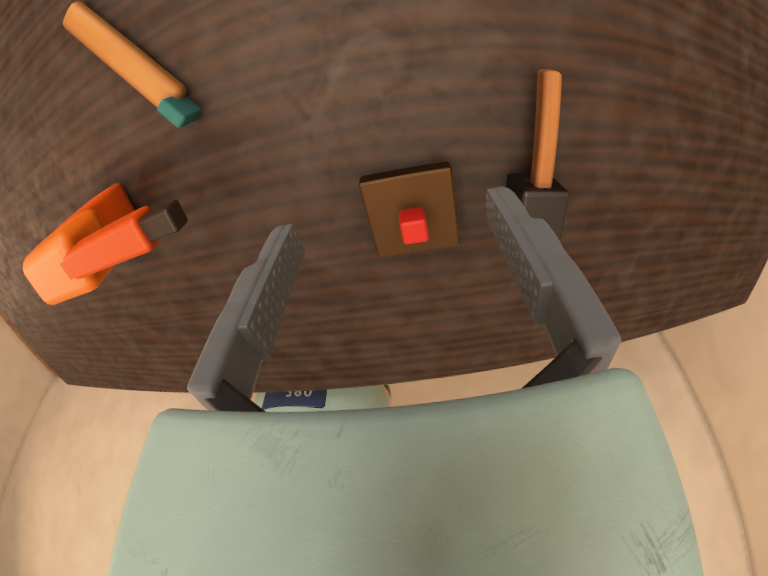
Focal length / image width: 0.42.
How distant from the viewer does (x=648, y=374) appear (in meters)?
1.36

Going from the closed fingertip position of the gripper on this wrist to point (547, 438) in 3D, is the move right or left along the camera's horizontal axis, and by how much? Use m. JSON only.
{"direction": "right", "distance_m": 0.018}

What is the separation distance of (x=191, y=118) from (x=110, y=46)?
5.45 inches

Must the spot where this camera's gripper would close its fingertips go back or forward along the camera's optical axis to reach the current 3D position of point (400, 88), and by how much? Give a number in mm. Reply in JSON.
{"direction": "forward", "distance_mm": 121}

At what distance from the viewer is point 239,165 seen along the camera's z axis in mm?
299

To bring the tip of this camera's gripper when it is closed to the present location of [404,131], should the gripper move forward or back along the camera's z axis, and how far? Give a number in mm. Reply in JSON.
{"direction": "forward", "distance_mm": 148}

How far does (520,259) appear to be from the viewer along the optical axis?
0.290 feet

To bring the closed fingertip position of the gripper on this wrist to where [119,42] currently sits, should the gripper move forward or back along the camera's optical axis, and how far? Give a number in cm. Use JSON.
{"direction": "forward", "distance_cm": 4.4}

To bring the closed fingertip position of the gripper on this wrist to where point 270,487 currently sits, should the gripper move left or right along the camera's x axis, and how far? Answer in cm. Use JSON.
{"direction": "left", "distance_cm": 1.8}

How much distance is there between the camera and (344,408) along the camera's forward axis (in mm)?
612

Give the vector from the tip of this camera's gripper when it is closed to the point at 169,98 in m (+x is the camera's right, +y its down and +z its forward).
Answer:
(-0.203, -0.149, 0.088)

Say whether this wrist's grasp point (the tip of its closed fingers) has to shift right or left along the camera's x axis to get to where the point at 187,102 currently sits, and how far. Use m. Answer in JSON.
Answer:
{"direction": "left", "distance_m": 0.194}

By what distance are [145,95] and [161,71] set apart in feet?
0.10

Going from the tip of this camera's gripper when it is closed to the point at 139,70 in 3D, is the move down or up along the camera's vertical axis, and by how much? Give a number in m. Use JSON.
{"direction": "up", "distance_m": 0.183}

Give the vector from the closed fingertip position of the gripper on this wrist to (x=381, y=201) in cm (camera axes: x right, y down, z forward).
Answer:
(-0.5, -5.6, 17.4)

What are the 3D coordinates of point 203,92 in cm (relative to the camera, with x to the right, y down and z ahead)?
(-17.8, -19.3, 24.4)

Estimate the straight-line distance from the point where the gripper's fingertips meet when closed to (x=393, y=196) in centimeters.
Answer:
18.0

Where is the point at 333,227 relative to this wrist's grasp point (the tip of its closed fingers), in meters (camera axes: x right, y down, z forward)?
(-0.058, -0.039, 0.218)

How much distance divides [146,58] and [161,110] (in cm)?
6.9

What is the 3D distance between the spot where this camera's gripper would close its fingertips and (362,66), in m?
0.20
